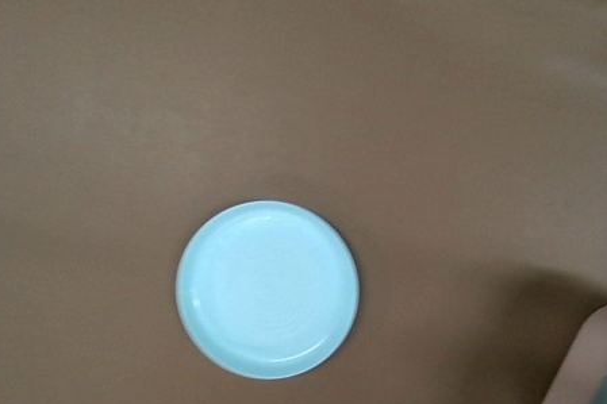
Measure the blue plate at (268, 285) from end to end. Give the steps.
Physical size ≈ 18.6 cm
Endpoints: (203, 225), (330, 353)
Size in pixels = √((330 - 203)² + (353 - 225)²) = 180 px
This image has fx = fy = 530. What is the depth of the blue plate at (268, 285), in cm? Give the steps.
Depth = focal length · physical size / size in pixels = 530 · 18.6 / 180 = 54.8 cm
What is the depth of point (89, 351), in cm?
57.2
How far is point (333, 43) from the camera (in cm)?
52.9
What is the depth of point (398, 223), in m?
0.55
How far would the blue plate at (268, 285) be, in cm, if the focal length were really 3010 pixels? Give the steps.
Depth = focal length · physical size / size in pixels = 3010 · 18.6 / 180 = 311.0 cm
